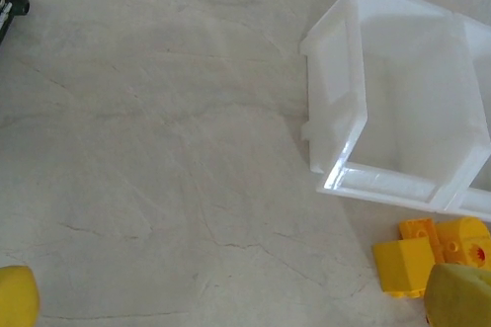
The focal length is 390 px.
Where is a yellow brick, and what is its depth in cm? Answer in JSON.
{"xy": [405, 262], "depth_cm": 29.7}
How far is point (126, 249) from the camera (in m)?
0.255
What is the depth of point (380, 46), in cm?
39.7
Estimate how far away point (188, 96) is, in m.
0.314
